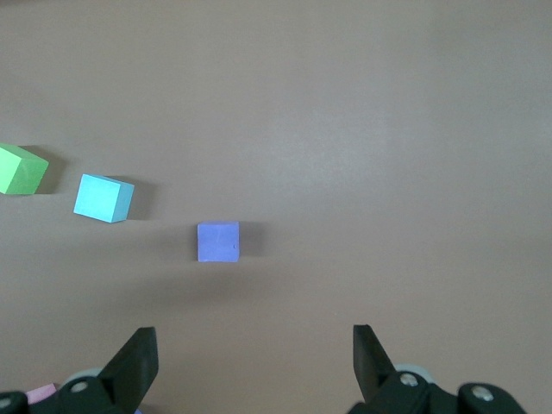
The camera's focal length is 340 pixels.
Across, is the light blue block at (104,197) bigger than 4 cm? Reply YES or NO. YES.
